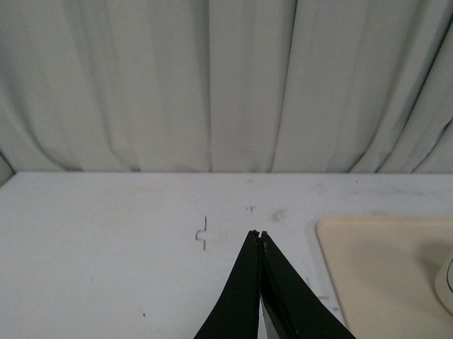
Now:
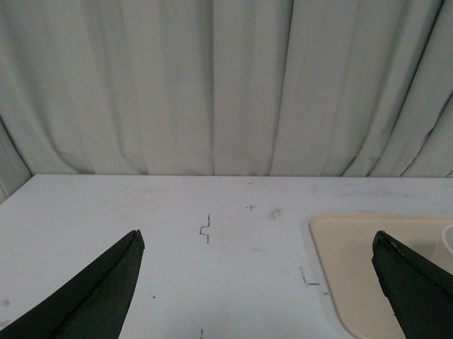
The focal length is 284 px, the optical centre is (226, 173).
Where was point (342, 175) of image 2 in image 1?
[350, 171]
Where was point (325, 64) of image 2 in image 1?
[334, 50]
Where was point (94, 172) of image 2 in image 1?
[82, 169]
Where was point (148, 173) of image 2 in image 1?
[140, 170]
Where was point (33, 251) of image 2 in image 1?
[11, 260]
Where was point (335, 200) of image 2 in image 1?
[342, 199]
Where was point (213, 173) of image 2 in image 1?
[210, 170]
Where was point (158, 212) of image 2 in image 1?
[151, 215]
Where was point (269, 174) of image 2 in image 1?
[271, 170]
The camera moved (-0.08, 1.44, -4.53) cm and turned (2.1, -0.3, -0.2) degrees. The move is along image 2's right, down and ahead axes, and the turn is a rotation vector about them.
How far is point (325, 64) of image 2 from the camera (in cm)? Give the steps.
Match in image 1: (334, 50)
Lens distortion: small
Corrected for the turn = (334, 50) rotated by (-2.1, 0.3, 0.2) degrees = (334, 62)
Shift in x = 334 - 325 = 9 px, too small to triangulate
Estimated depth ~ 46.6 cm
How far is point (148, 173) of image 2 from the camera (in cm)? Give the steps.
Match in image 1: (140, 170)
Lens distortion: small
Corrected for the turn = (140, 170) rotated by (-2.1, 0.3, 0.2) degrees = (142, 180)
Shift in y = 180 - 173 = 7 px, too small to triangulate
Estimated depth ~ 62.3 cm
